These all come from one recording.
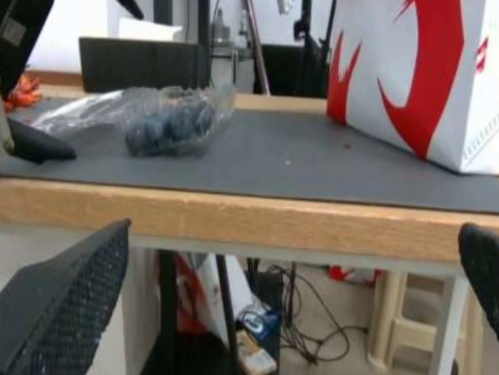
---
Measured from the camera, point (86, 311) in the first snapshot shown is 9.3cm away.
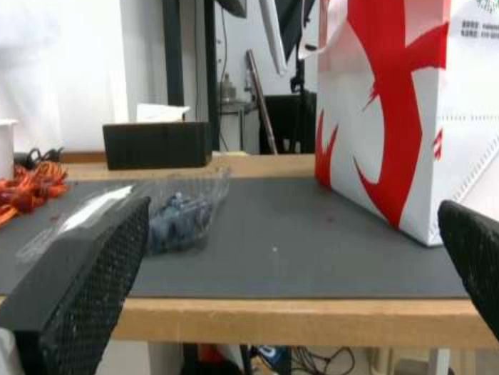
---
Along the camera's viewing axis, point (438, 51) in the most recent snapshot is 30.7cm out.
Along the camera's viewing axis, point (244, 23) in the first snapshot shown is 275.2cm out.
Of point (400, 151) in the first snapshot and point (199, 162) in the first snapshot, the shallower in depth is point (199, 162) in the first snapshot.
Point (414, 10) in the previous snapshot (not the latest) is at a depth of 38.3cm.
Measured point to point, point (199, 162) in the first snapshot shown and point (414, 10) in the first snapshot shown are 23.5cm apart.
